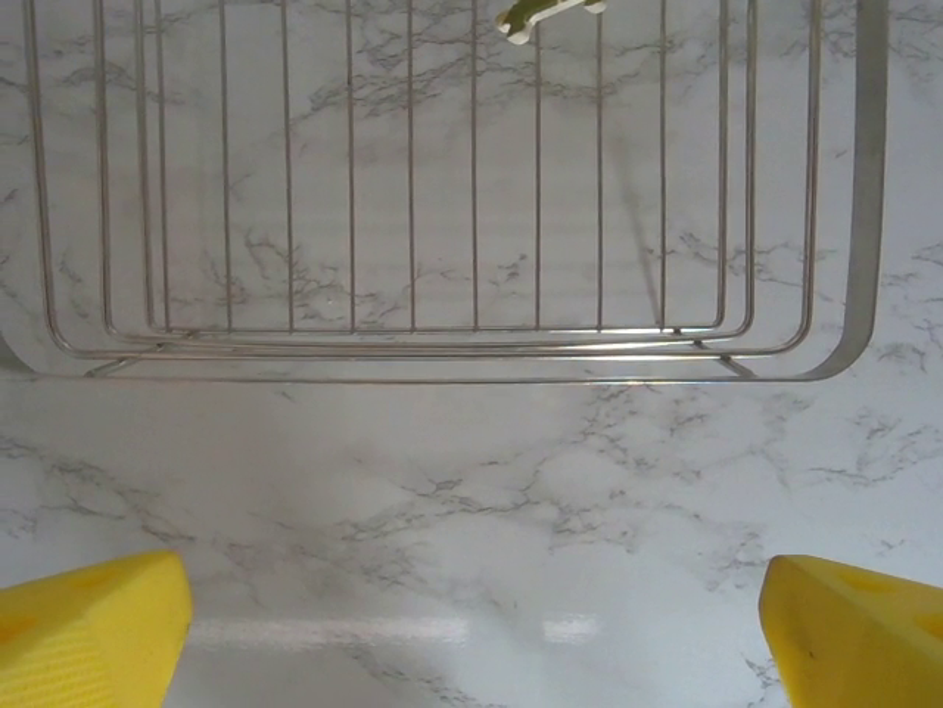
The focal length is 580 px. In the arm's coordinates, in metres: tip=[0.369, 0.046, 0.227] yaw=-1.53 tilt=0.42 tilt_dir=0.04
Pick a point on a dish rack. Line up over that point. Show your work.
Dish rack: at (305, 191)
Where the gripper would land: (478, 424)
Error right in the image ≈ -0.091 m
Error up in the image ≈ 0.123 m
Image right, in the arm's axes = (cos(yaw), sin(yaw)) = (cos(-1.53), sin(-1.53)) = (0.041, -0.999)
Image up, in the arm's axes = (-sin(yaw), cos(yaw)) = (0.999, 0.041)
Move = error right × image right + error up × image up = -0.091 × (0.041, -0.999) + 0.123 × (0.999, 0.041) = (0.119, 0.096) m
Goal = tip + move = (0.369, 0.046) + (0.119, 0.096) = (0.488, 0.142) m
Distance to move = √(0.119² + 0.096²) = 0.153 m
Lined up already (within 0.02 m)? 0.153 ≥ 0.02, so no
